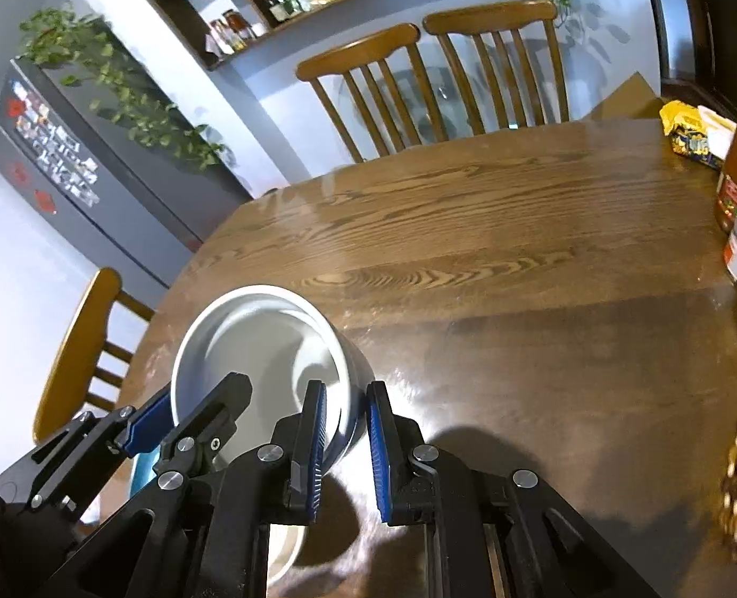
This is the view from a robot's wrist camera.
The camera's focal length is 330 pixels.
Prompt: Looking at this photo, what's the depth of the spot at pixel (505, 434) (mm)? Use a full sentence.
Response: Relative to the camera, the spot at pixel (505, 434) sits at a depth of 223 millimetres.

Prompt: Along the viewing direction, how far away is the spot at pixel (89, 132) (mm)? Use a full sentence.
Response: The distance from the camera to the spot at pixel (89, 132) is 723 millimetres.

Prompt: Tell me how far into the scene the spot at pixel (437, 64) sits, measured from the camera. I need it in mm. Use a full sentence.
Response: Looking through the camera, the spot at pixel (437, 64) is about 954 millimetres away.

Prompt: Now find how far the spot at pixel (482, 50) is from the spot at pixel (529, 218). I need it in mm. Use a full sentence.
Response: distance from the spot at pixel (529, 218) to the spot at pixel (482, 50) is roughly 834 millimetres

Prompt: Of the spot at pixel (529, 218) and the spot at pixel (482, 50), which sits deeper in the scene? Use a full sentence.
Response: Looking at the spot at pixel (529, 218) and the spot at pixel (482, 50), the one further back is the spot at pixel (482, 50).

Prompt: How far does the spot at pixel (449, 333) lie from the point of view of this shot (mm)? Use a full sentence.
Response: The depth of the spot at pixel (449, 333) is 294 millimetres.

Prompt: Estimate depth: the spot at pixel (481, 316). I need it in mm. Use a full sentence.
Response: The spot at pixel (481, 316) appears at a camera distance of 290 millimetres.

